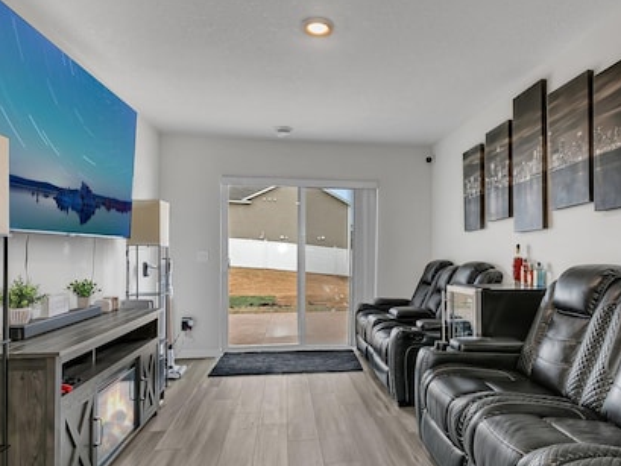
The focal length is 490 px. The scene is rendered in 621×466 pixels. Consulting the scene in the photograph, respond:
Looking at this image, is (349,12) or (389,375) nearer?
(349,12)

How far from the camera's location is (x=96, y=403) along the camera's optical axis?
2527mm

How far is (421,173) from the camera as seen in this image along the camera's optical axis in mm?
6030

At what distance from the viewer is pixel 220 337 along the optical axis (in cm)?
573

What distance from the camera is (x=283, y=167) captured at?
587cm

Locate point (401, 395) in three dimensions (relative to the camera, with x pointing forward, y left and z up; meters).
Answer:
(3.61, -0.70, -1.24)

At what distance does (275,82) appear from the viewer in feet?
12.8

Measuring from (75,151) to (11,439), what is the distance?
62.8 inches

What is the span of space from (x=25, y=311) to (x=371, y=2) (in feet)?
7.61

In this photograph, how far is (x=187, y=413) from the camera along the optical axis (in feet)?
11.9

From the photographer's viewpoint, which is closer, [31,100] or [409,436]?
[31,100]

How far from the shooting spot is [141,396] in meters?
3.29

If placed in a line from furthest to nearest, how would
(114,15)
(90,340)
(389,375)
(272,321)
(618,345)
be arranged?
(272,321), (389,375), (114,15), (90,340), (618,345)

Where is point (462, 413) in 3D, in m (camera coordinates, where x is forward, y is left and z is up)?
(2.05, -0.67, -0.80)

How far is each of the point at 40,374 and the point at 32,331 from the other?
1.46 ft

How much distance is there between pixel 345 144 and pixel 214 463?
409 centimetres

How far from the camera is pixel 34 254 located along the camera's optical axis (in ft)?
9.57

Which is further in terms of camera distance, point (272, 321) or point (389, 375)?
point (272, 321)

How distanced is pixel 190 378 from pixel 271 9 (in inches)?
132

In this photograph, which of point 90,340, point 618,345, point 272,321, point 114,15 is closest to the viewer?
point 618,345

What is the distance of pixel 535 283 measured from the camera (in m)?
3.33

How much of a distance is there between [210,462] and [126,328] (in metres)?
0.90

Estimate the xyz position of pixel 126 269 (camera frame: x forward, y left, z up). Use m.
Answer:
(4.41, 1.57, -0.32)
